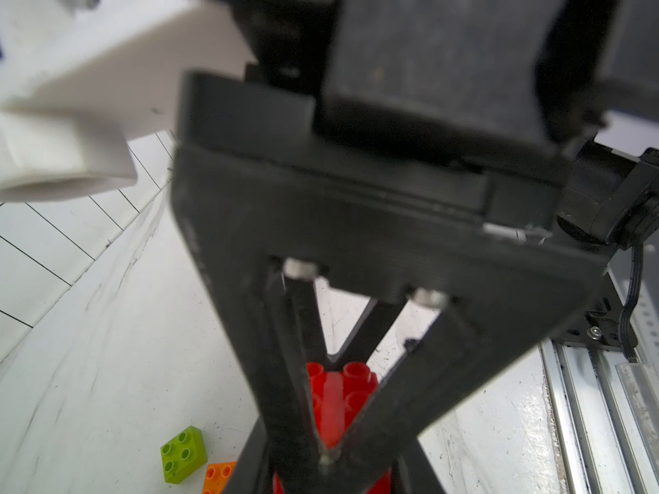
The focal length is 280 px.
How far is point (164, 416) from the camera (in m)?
0.305
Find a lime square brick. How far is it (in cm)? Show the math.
Location: (183, 453)
Edge pixels: (170, 439), (194, 470)
Apparent size = √((194 − 170)² + (470 − 439)²) = 39 px
Physical size ≈ 3.6 cm
Distance = focal length × physical size / apparent size = 280 × 3.6 / 39 = 25.8 cm
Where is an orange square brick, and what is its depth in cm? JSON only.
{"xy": [217, 475], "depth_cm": 25.3}
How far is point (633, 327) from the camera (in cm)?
27.7
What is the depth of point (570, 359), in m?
0.272
